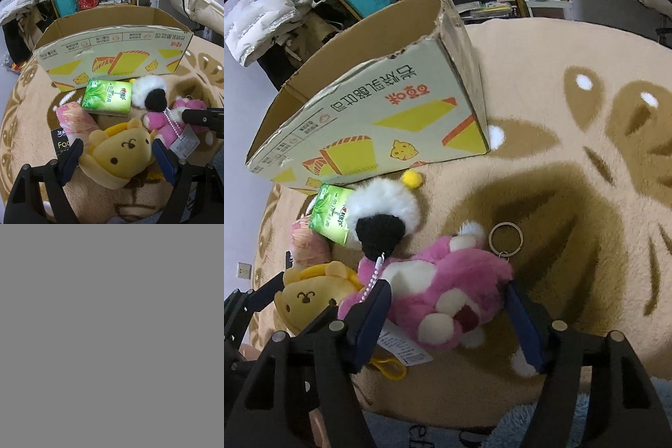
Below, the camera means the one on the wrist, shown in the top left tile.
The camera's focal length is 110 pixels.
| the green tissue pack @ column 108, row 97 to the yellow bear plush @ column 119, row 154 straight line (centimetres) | 9.0 |
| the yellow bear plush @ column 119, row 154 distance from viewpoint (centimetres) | 9.7 |
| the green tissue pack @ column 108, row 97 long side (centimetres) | 7.3 |
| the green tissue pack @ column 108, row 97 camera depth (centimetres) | 15.9 |
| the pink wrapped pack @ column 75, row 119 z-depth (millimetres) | 148 |
